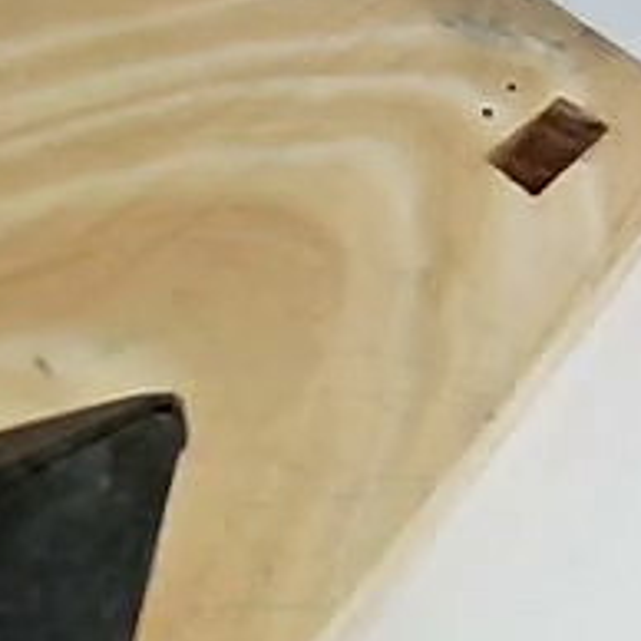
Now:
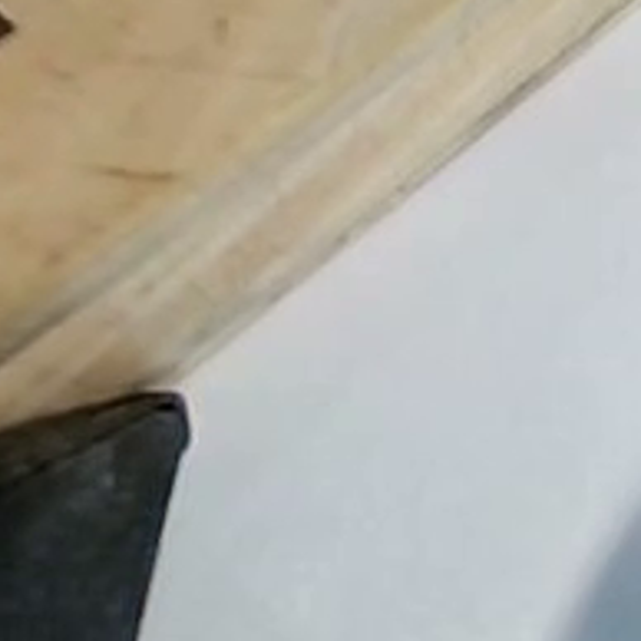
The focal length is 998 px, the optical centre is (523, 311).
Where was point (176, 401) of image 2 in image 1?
on the gripper
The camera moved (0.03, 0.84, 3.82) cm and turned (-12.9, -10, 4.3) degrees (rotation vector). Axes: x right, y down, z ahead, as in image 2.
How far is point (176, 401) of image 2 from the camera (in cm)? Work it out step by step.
Same point in image 1: it moves with the camera, so can't triangulate
Depth by eye ≈ 9.0 cm
